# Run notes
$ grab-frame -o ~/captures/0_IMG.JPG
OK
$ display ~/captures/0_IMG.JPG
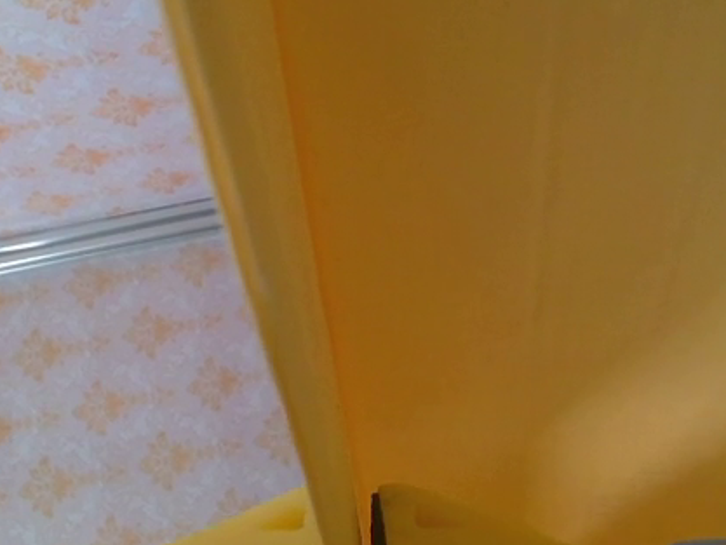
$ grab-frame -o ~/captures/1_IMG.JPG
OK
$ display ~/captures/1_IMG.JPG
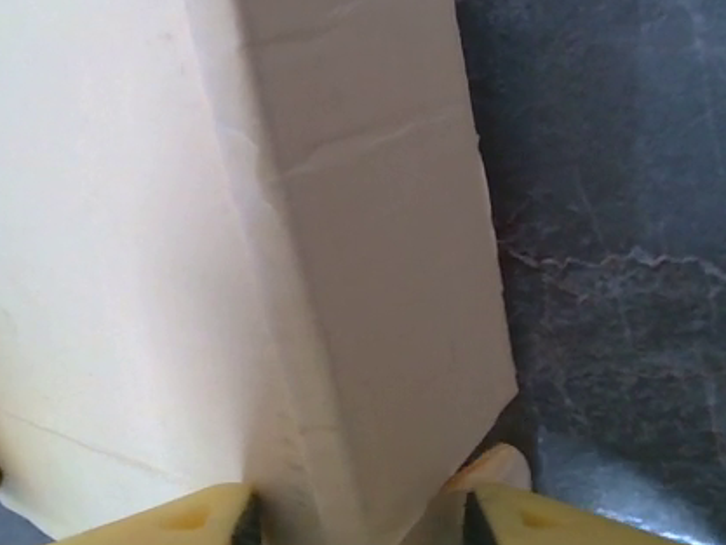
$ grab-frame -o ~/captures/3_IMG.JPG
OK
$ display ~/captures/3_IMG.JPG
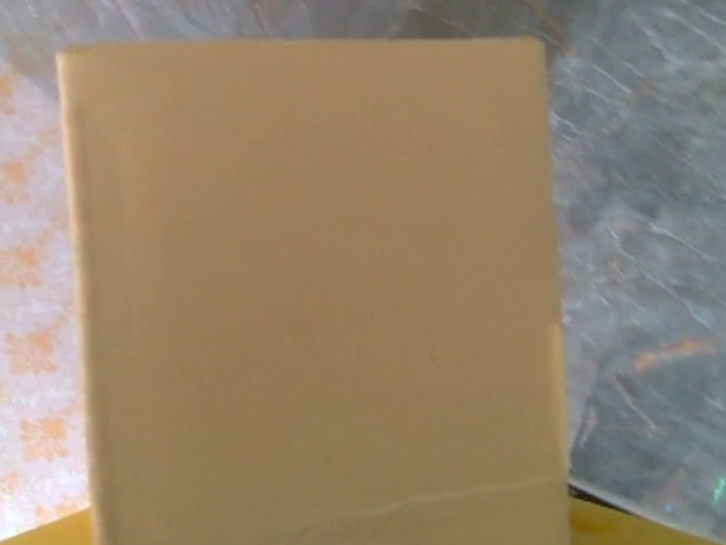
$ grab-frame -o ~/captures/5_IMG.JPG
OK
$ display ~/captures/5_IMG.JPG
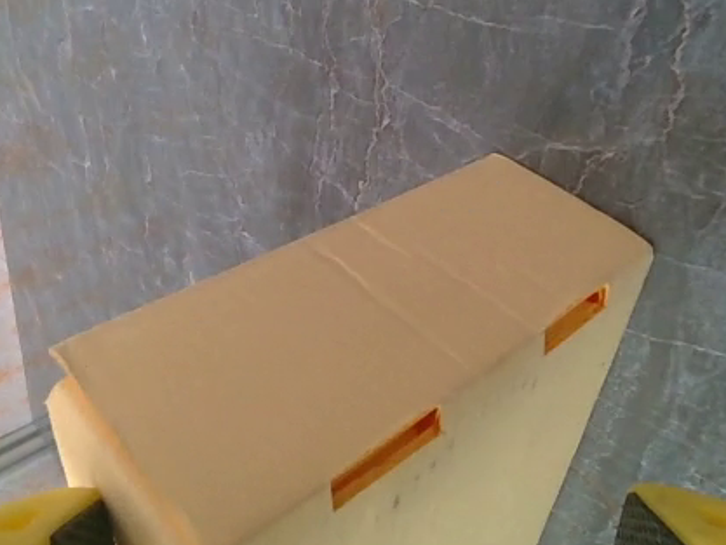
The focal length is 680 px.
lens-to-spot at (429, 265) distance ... 0.115 m
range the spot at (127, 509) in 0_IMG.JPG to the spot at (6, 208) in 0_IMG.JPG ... 0.334 m
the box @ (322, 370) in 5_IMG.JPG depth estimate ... 0.094 m
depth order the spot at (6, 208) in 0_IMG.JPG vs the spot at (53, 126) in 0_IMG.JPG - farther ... The spot at (6, 208) in 0_IMG.JPG
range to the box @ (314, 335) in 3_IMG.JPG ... 0.060 m
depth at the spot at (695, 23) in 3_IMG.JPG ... 0.106 m
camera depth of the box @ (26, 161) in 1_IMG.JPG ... 0.099 m
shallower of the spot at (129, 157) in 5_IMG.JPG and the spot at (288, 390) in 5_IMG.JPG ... The spot at (288, 390) in 5_IMG.JPG
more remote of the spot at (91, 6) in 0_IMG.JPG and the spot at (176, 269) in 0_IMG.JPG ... The spot at (176, 269) in 0_IMG.JPG
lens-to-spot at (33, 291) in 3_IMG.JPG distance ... 0.730 m
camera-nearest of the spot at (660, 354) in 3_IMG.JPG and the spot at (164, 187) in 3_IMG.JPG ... The spot at (164, 187) in 3_IMG.JPG
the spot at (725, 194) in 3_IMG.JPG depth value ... 0.134 m
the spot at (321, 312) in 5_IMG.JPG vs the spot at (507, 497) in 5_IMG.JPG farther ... The spot at (507, 497) in 5_IMG.JPG
